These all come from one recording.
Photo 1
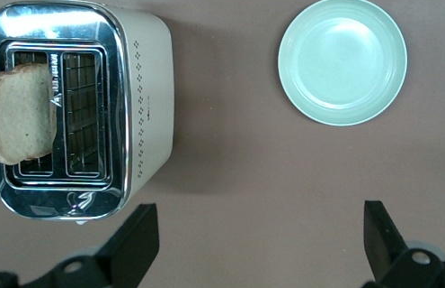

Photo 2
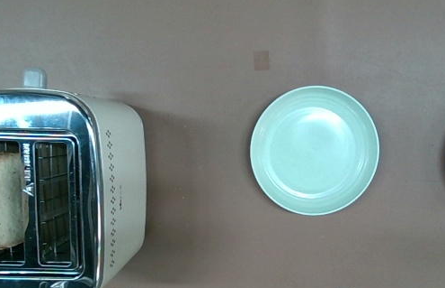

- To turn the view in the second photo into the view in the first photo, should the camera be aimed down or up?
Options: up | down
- down
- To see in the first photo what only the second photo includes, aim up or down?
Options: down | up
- up
